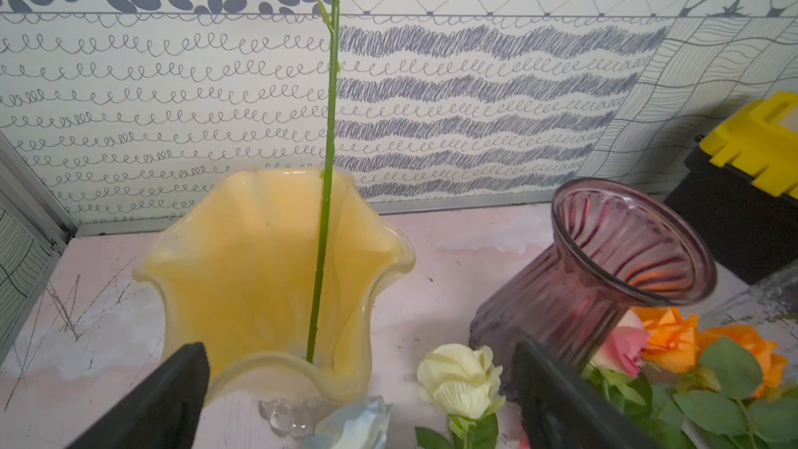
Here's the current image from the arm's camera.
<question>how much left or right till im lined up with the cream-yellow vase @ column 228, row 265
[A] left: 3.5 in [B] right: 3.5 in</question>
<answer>[A] left: 3.5 in</answer>
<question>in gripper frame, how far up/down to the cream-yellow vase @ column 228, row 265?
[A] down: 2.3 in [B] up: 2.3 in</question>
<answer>[A] down: 2.3 in</answer>
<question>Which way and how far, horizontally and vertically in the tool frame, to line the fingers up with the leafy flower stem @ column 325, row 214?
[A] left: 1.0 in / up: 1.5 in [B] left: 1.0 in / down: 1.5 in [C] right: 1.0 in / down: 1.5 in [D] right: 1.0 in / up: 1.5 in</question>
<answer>[B] left: 1.0 in / down: 1.5 in</answer>
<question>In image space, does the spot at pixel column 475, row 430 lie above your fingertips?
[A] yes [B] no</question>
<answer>[B] no</answer>
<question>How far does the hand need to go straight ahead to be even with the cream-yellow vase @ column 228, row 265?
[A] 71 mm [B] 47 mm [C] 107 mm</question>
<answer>[C] 107 mm</answer>
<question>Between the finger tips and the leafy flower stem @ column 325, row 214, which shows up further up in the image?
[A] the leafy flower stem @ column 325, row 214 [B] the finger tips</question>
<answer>[A] the leafy flower stem @ column 325, row 214</answer>
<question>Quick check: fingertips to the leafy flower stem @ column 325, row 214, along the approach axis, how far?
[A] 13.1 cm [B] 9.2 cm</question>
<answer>[A] 13.1 cm</answer>
